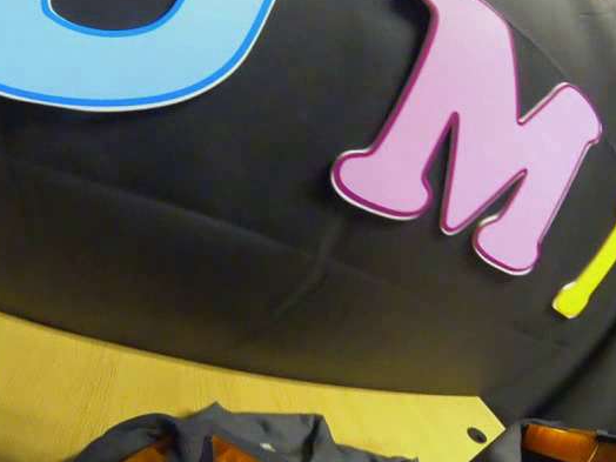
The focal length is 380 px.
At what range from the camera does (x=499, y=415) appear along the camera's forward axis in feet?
2.343

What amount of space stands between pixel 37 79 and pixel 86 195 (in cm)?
13.2

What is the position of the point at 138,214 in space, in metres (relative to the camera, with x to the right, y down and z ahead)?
(-0.156, -0.020, 0.323)

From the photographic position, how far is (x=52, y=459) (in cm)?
23.0

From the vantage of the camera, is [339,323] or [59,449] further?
[339,323]

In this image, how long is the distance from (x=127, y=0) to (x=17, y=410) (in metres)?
0.457

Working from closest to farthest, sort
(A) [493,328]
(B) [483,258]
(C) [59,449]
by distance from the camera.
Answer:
(C) [59,449], (B) [483,258], (A) [493,328]

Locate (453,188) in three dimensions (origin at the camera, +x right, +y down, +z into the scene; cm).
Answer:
(16.0, -5.4, 38.9)

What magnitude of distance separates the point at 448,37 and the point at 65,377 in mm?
593

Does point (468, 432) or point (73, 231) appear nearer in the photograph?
point (73, 231)

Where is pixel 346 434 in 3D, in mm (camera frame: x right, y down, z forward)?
(76, 323, 473)

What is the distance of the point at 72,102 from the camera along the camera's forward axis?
24.3cm

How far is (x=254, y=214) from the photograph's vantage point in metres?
0.353

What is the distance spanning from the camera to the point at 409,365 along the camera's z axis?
56.3 centimetres

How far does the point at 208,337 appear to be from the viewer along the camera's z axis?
442 mm

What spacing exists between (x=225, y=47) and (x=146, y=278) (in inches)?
10.70

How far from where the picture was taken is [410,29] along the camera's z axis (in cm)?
30.0

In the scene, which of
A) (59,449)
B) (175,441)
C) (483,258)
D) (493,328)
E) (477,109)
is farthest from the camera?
(493,328)

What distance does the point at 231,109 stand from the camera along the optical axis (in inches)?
11.64

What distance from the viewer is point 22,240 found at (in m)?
0.305

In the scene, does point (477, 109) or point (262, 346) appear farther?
point (262, 346)

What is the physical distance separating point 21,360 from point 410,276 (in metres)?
0.486

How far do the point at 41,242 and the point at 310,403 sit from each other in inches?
17.60
